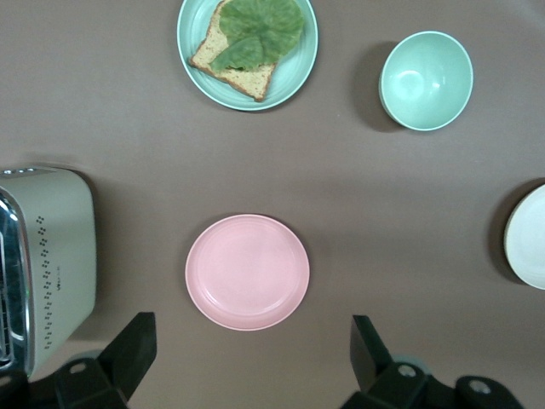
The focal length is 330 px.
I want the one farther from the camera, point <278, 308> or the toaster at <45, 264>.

point <278, 308>

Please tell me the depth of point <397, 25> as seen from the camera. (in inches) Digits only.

19.6

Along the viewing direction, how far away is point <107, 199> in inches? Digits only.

20.4

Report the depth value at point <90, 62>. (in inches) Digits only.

18.8

